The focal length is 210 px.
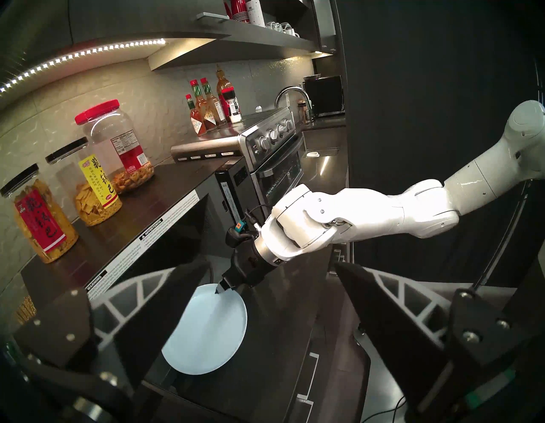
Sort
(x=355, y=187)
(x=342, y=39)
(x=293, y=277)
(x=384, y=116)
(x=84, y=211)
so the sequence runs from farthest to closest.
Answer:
1. (x=355, y=187)
2. (x=384, y=116)
3. (x=342, y=39)
4. (x=293, y=277)
5. (x=84, y=211)

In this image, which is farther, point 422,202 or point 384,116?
point 384,116

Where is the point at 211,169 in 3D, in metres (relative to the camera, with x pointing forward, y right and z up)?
(0.504, -0.148, 0.100)

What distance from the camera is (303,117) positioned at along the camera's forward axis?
1980 mm

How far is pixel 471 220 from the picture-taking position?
884 mm

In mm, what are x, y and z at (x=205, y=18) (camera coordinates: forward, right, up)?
(416, -159, 460)

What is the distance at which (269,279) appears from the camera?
1.861ft

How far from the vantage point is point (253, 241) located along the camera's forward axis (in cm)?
37.6

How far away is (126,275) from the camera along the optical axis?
30.4cm

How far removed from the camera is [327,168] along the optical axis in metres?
1.100

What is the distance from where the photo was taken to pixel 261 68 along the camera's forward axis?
1.411 m

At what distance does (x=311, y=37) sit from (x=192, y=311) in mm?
2109

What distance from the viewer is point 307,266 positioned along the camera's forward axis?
1.892 ft

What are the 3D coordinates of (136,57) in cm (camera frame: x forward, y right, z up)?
(57.5, -44.9, 50.7)

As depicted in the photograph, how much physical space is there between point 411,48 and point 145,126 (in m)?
0.942

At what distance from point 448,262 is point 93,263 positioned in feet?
5.149

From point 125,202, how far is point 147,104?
42.8 centimetres

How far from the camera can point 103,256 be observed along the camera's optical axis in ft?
0.948

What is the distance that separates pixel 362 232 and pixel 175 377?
1.548 ft

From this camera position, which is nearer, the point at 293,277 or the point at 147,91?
the point at 293,277

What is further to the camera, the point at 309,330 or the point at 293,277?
the point at 293,277

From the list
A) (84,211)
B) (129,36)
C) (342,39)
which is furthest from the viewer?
(342,39)

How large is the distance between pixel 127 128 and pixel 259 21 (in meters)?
0.804
